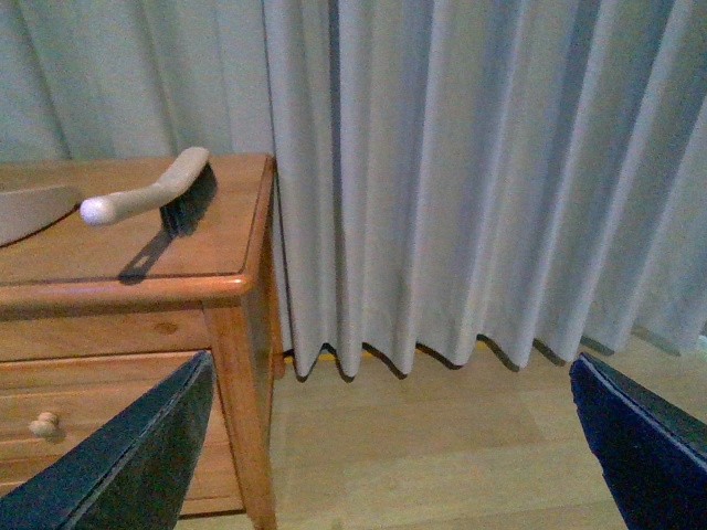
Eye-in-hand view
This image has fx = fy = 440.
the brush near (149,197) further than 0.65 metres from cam No.
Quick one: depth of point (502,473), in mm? 828 millimetres, roughly.
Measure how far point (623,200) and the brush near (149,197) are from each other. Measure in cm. Approximately 80.7 centimetres.
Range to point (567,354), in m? Estimated at 1.042 metres.
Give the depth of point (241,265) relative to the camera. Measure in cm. It's about 44.3 centimetres away.
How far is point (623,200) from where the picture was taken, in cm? The depth is 81.4 centimetres.
